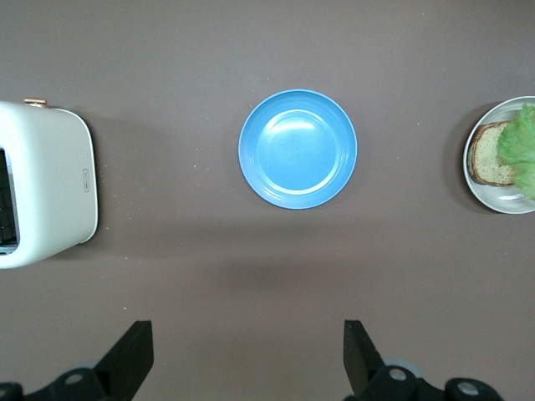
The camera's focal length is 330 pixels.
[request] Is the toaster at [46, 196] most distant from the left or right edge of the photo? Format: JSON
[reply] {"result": "right"}
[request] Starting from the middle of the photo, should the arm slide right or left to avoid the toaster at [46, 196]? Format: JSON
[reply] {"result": "right"}
